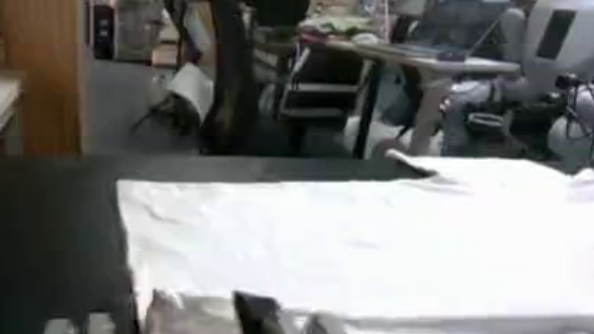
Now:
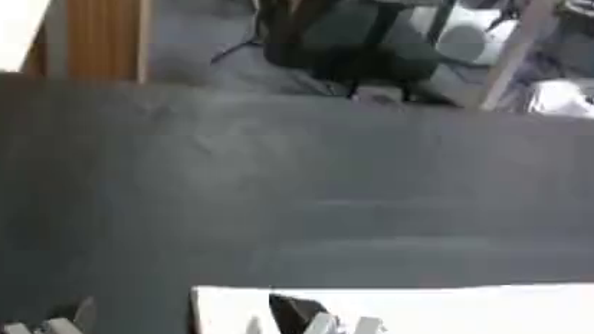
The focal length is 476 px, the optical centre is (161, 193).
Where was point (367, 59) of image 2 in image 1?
hidden
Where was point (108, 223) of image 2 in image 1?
[14, 223]
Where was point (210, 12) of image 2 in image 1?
[167, 144]
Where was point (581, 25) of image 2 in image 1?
[483, 132]
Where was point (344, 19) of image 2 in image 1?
[267, 133]
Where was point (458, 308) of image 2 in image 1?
[252, 252]
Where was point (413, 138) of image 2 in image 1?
[253, 172]
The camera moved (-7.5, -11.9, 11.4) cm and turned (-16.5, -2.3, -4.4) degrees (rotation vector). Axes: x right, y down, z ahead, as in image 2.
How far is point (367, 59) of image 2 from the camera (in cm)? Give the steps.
In image 1: hidden, so can't triangulate
Depth ~ 142.8 cm
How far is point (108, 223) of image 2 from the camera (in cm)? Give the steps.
In image 1: (14, 223)
Lens distortion: small
With the camera's turn undone = (14, 223) rotated by (16.5, 2.3, 4.4) degrees = (35, 74)
Parallax in y = 74 - 223 = -149 px
Pixels from centre = 74 - 193 = -119 px
Depth = (focal length * move down - pixels from centre * move ahead) / parallax = (476 * (-11.9) - (-119) * 11.4) / (-149) = (-5664.4 - (-1356.6)) / (-149) = -4307.8 / (-149) = 28.9 cm
